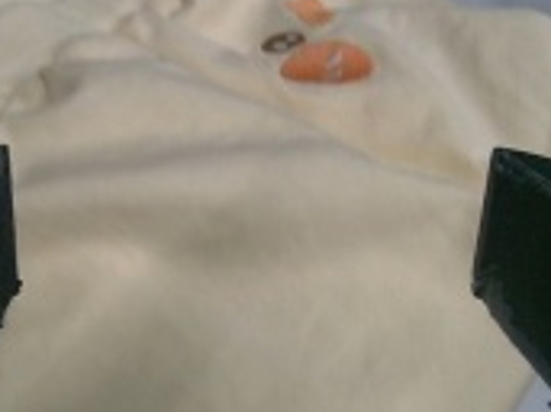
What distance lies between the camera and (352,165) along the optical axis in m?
0.205

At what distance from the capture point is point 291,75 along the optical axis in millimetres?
242

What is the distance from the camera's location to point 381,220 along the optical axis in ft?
0.668

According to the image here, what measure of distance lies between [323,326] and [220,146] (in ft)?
0.184

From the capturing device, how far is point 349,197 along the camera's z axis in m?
0.199

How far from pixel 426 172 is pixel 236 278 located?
0.270 ft

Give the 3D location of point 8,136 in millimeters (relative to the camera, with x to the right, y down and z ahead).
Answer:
(-74, -19, 186)

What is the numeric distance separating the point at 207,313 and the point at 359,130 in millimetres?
88

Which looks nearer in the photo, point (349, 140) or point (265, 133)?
point (265, 133)

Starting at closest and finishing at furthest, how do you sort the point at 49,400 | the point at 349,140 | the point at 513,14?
the point at 49,400, the point at 349,140, the point at 513,14

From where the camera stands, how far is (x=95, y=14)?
245mm

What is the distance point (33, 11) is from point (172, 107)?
7.3cm

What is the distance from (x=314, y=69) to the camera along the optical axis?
24.5 centimetres

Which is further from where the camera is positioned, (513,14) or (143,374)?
(513,14)

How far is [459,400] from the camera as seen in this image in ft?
0.678

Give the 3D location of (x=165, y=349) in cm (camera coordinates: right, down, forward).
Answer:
(-2.8, 3.6, 17.6)

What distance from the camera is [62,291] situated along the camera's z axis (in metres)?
0.173

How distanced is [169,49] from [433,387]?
0.135 m

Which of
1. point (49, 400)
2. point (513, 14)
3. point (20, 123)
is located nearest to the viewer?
point (49, 400)

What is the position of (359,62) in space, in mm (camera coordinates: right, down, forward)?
(29, -51, 248)

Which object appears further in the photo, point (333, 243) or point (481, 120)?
point (481, 120)

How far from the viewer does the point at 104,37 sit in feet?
0.743

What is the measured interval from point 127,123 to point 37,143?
0.084 feet
